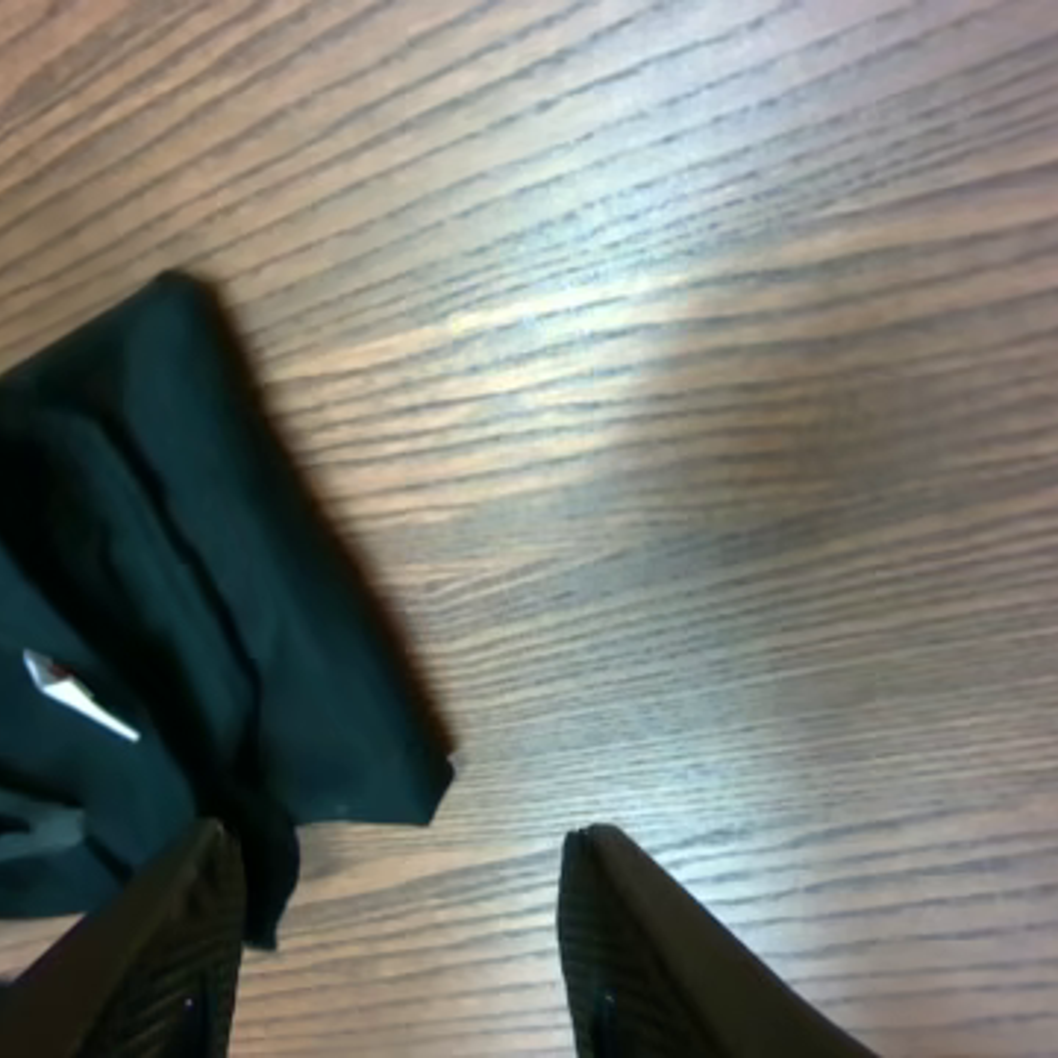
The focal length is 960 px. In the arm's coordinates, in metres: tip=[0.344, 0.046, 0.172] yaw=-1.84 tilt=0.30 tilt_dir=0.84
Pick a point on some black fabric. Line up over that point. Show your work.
Black fabric: at (69, 515)
Going straight down, the gripper lands at: (579, 468)
Gap right in the picture ≈ -0.140 m
Gap up in the picture ≈ -0.016 m
Picture right, in the arm's axes = (cos(yaw), sin(yaw)) = (cos(-1.84), sin(-1.84)) = (-0.266, -0.964)
Picture up, in the arm's axes = (-sin(yaw), cos(yaw)) = (0.964, -0.266)
Move = gap right × picture right + gap up × picture up = -0.140 × (-0.266, -0.964) + (-0.016) × (0.964, -0.266) = (0.022, 0.139) m
Target = tip + move = (0.344, 0.046) + (0.022, 0.139) = (0.366, 0.185) m
Distance to move = √(0.022² + 0.139²) = 0.141 m
Lined up to begin with (within 0.02 m)? 0.141 ≥ 0.02, so no
